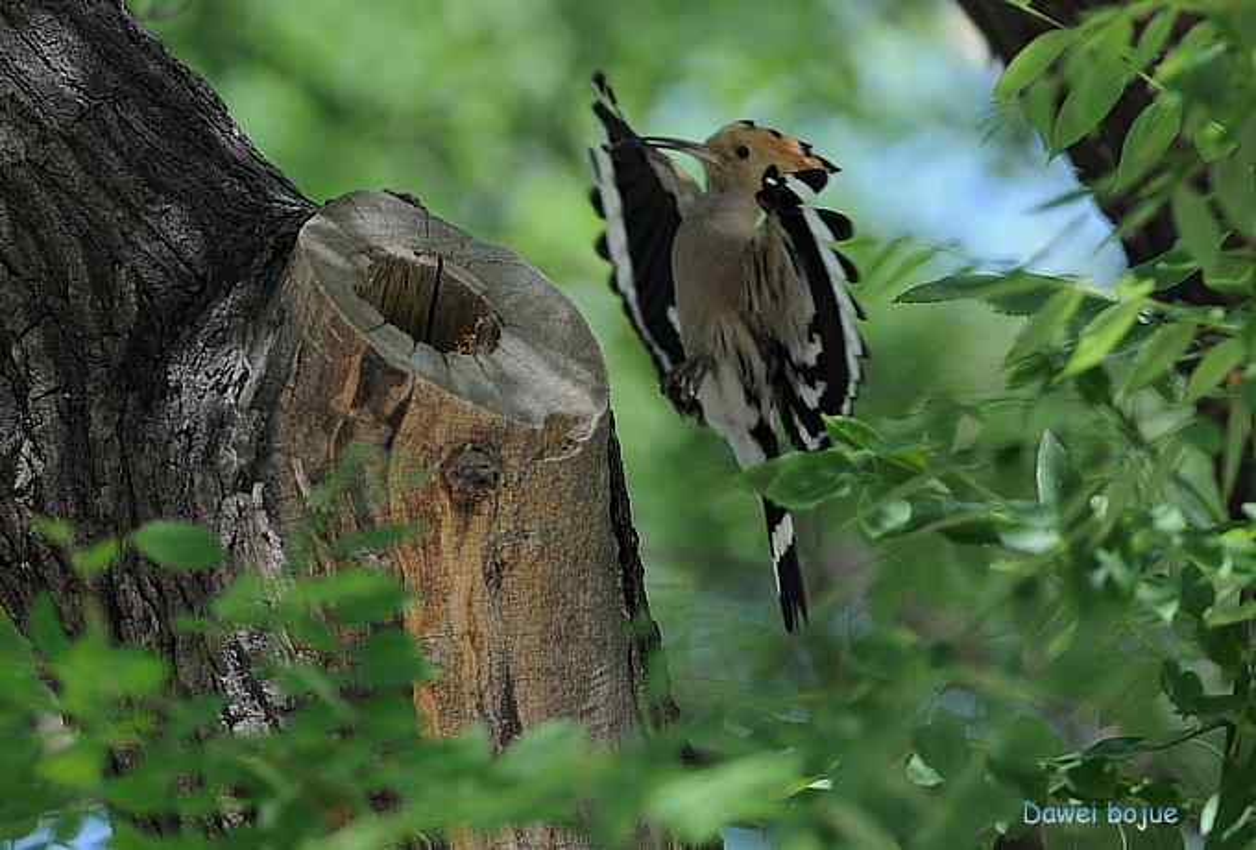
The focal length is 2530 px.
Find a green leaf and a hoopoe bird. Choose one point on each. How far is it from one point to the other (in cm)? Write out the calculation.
Green leaf: pixel (721, 795), depth ≈ 76.0 cm
Hoopoe bird: pixel (734, 289), depth ≈ 137.5 cm
Gap across the image ≈ 18.7 cm
Depth gap = 137.5 - 76.0 = 61.5 cm
Distance = sqrt(gap across the image^2 + depth gap^2) = sqrt(18.7^2 + 61.5^2) = 64.3 cm
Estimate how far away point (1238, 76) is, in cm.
84.1
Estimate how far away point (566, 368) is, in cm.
105.6
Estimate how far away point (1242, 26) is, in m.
0.82
